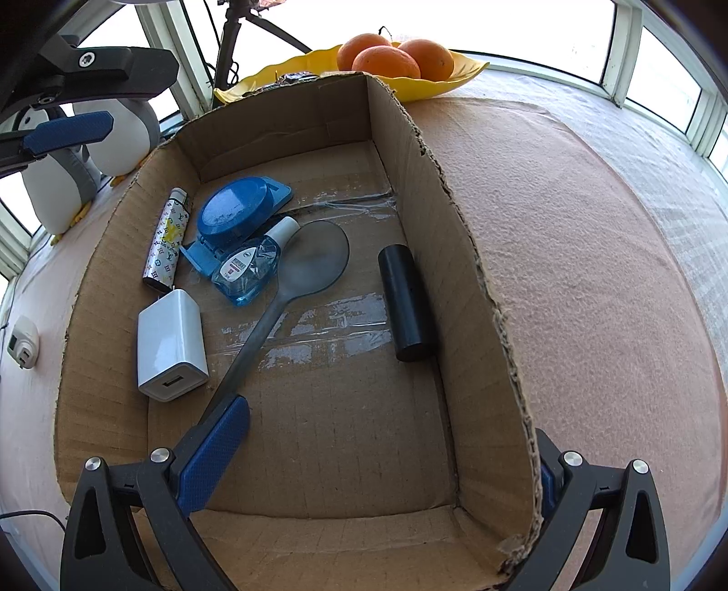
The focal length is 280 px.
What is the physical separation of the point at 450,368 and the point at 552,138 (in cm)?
27.2

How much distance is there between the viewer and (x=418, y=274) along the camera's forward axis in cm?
11.8

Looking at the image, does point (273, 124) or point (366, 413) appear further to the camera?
point (273, 124)

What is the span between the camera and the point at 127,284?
0.117 meters

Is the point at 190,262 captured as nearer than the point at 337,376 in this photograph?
No

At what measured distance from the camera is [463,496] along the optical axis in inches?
3.35

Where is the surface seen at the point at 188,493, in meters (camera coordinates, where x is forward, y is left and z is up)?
(0.055, 0.048, -0.049)

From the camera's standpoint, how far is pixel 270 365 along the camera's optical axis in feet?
0.394

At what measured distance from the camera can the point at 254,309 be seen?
0.439 ft

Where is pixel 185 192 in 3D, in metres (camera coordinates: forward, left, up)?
(0.166, 0.135, 0.093)

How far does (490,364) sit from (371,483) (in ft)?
0.222

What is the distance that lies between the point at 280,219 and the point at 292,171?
0.056 metres

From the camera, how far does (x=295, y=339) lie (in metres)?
0.124

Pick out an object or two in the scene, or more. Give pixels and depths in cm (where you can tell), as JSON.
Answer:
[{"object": "patterned lighter", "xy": [166, 239], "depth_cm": 14.3}, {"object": "small blue bottle", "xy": [248, 268], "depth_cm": 12.8}, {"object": "black cylinder", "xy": [405, 303], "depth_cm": 10.9}, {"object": "grey spoon", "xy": [310, 262], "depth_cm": 14.1}, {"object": "white charger", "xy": [171, 343], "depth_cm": 10.3}, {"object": "yellow bowl", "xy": [455, 80]}]

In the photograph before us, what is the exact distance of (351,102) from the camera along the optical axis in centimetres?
16.0

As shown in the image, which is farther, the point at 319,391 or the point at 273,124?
the point at 273,124

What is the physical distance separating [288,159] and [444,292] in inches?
6.88

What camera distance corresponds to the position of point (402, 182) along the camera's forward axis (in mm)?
129
